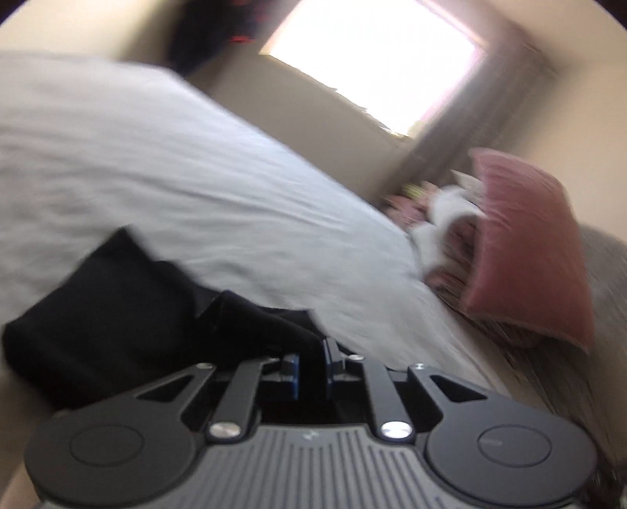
The camera is separated from the spot at pixel (146,118) by 17.5 in.
In the comparison between the spot at pixel (451,62) and the spot at pixel (446,235), the closer to the camera is the spot at pixel (446,235).
Measured from the camera, the spot at pixel (80,400) is 3.7 in away.
The spot at pixel (537,391) and the spot at pixel (455,291) are 16.5 in apart.
The spot at pixel (455,291) lies at roughly 29.0 in from the camera.
